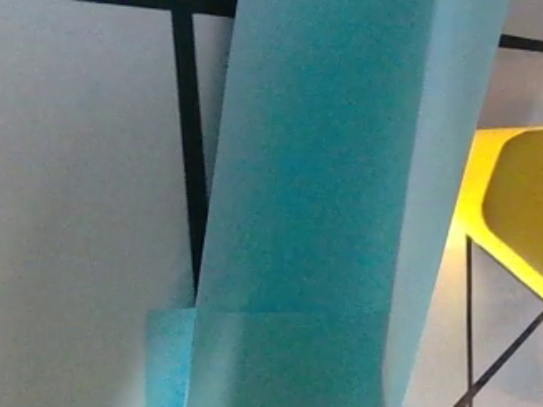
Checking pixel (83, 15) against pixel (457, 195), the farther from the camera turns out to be pixel (457, 195).
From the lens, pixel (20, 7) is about 2.9 inches away.
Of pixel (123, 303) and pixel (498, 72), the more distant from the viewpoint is pixel (498, 72).
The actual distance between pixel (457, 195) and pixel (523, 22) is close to 3.1 inches.
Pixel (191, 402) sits 3.8 inches from the camera.
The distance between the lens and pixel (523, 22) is 8.0 inches.
